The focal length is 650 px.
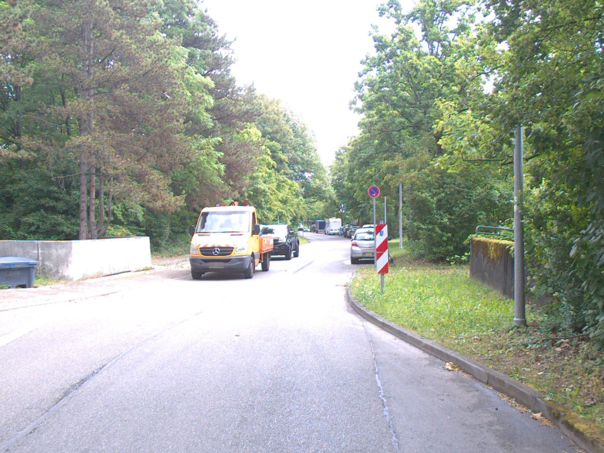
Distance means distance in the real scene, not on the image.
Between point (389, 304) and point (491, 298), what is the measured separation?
2.07 m

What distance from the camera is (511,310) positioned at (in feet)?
32.9

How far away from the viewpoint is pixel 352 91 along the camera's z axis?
2639 centimetres

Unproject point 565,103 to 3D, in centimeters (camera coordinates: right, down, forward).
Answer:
(265, -118, 649)

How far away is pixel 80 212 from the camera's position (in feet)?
93.4

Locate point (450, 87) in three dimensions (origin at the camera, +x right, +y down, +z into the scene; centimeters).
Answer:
(591, -525, 2582)

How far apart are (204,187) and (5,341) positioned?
31354 millimetres

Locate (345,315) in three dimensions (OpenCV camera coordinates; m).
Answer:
(0.81, 1.57, 12.04)

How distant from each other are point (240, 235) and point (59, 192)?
11356mm

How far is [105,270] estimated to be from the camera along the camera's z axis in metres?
19.4

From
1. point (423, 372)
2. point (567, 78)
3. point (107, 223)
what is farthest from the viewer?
point (107, 223)

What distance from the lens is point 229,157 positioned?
132 ft

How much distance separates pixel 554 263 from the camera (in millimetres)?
7942

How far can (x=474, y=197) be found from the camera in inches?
876

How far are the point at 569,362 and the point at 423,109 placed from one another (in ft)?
59.7

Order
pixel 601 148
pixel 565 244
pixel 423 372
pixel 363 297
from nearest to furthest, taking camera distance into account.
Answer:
1. pixel 601 148
2. pixel 423 372
3. pixel 565 244
4. pixel 363 297

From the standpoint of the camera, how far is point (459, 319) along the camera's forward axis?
10073mm

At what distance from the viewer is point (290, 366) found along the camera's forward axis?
740 centimetres

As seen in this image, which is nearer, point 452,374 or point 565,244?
point 452,374

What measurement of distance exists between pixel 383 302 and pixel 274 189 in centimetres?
4299

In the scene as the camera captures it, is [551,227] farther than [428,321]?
No

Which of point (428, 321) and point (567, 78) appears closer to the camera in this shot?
point (567, 78)

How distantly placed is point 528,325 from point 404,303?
3.99 m
